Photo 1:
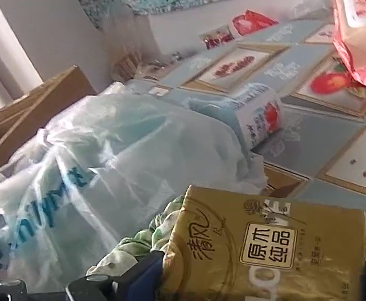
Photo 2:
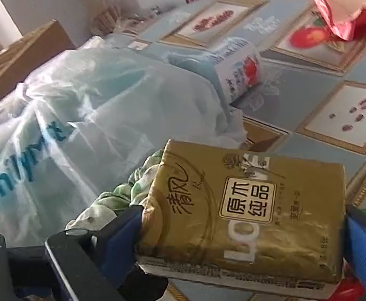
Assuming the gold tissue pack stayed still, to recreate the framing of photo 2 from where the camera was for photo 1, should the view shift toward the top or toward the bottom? toward the bottom
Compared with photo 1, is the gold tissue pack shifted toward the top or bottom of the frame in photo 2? top
